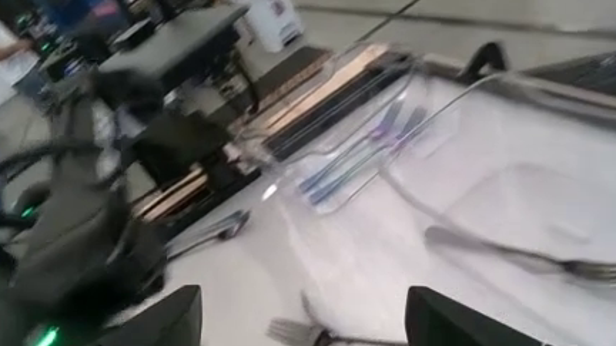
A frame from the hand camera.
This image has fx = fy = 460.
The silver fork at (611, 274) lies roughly 40.0 centimetres from the fingertips.
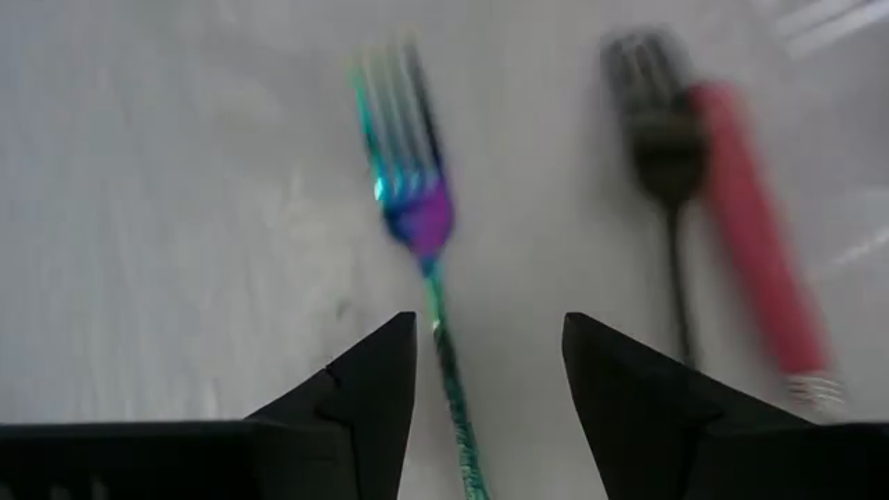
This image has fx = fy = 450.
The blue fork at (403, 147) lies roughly 7.7 centimetres from the fingertips.
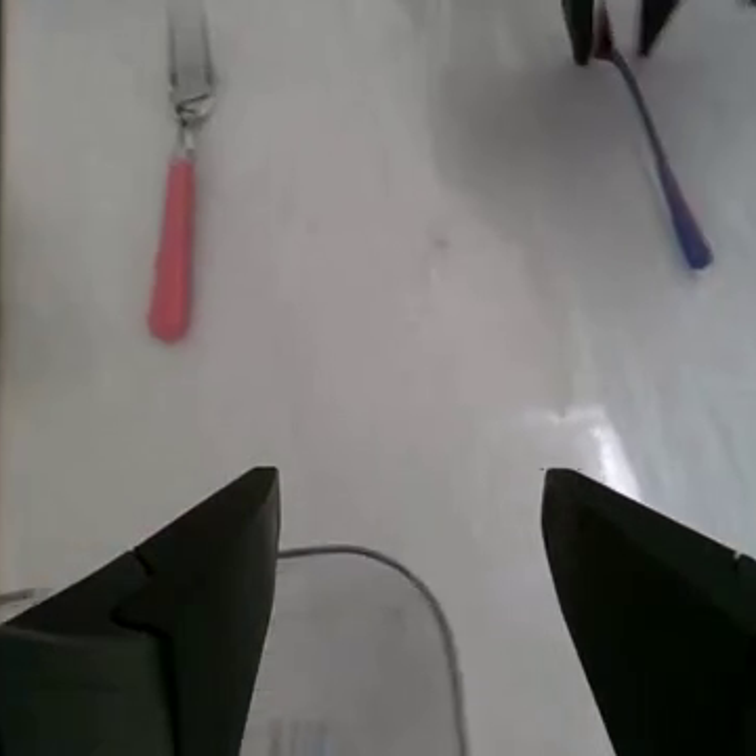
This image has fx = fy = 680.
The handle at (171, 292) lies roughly 25.7 centimetres from the fingertips.
